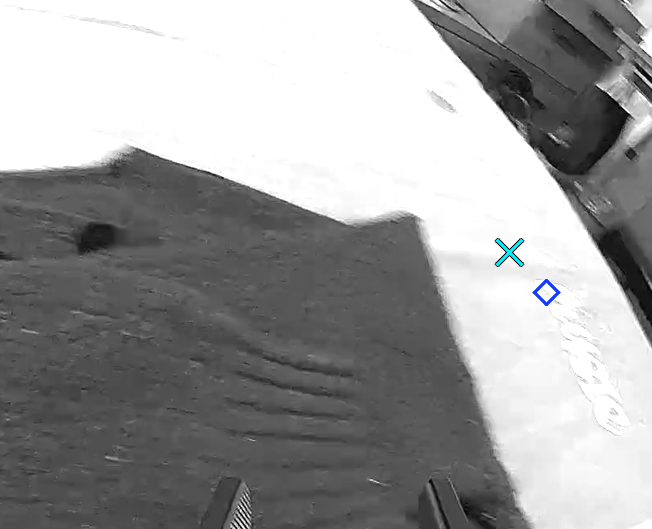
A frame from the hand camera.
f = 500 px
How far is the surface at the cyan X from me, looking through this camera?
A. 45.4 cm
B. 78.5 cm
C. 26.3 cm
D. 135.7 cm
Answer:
A.
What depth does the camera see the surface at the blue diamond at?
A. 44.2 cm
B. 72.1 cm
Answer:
A.
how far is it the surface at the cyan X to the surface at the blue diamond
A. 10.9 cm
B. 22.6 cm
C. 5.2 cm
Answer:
C.
